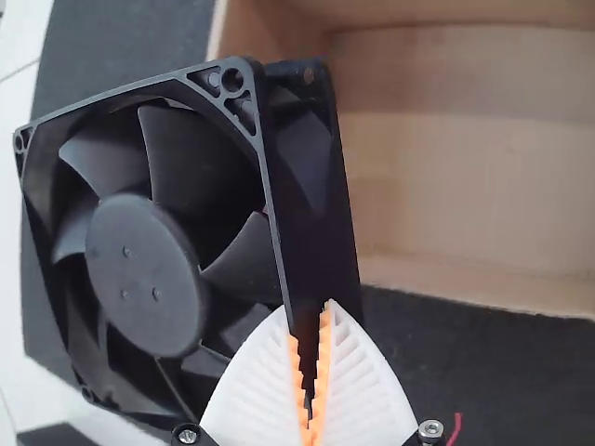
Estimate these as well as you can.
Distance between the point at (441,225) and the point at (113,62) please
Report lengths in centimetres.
31.4 centimeters
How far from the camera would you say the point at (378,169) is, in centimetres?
25.8 centimeters
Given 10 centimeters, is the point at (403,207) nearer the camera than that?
no
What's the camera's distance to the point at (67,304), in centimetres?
18.1 centimeters
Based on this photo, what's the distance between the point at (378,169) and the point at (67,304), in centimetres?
16.4 centimeters
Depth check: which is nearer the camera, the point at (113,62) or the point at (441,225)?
the point at (441,225)
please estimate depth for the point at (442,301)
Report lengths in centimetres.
24.3 centimeters
